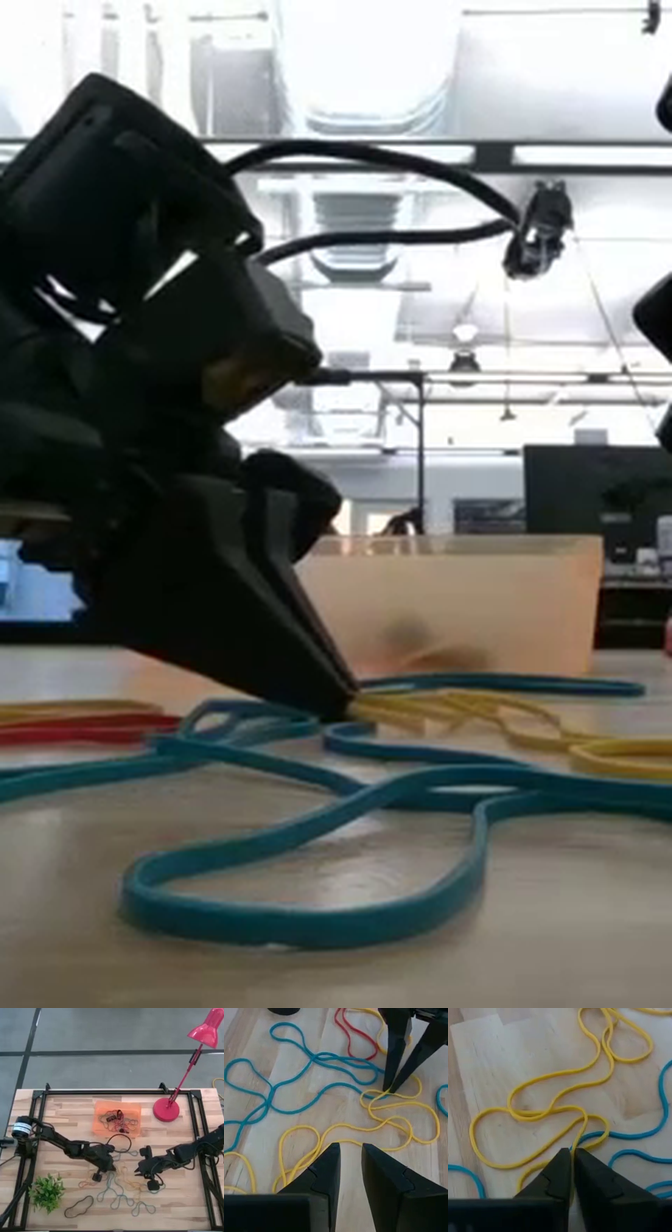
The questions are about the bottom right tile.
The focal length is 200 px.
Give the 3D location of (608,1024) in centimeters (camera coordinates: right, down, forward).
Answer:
(4.1, -8.0, 16.9)

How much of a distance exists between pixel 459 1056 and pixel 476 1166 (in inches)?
3.59

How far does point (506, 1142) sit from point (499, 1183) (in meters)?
0.024

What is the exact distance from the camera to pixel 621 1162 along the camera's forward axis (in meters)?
0.110

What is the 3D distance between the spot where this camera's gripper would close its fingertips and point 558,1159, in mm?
22

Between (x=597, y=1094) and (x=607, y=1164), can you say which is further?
(x=597, y=1094)

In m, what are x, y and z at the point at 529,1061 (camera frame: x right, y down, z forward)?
(-0.023, -0.043, 0.149)

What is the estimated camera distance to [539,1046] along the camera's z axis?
15.7 centimetres

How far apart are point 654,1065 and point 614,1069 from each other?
2.9cm

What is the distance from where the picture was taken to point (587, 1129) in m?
0.121

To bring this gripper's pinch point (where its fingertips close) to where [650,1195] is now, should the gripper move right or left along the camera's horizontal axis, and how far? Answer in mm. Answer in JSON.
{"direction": "right", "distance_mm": 20}

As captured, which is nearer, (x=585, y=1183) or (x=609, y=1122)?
(x=585, y=1183)

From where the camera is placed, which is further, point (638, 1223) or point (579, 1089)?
point (579, 1089)

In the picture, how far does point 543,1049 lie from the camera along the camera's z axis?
0.155m

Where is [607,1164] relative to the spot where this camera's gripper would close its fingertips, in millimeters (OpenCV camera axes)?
(19, 4, 0)

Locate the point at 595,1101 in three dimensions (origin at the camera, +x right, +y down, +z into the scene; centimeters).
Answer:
(2.2, -1.2, 13.0)

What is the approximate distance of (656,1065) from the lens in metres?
0.146

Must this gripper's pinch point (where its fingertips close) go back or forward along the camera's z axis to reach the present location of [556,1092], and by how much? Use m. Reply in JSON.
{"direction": "forward", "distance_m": 0.025}

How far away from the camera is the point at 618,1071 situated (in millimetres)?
143

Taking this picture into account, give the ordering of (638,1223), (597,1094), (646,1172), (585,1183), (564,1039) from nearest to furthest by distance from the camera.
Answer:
1. (638,1223)
2. (585,1183)
3. (646,1172)
4. (597,1094)
5. (564,1039)

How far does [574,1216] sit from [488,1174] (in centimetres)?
5.0

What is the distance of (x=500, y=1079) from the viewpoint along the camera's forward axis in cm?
14.1

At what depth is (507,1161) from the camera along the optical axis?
111mm

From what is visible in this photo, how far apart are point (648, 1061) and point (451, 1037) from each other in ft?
0.516

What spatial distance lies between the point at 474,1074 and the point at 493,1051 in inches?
1.00

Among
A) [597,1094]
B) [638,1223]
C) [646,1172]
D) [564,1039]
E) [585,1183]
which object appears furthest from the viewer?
[564,1039]

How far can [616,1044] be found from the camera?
15.7 centimetres
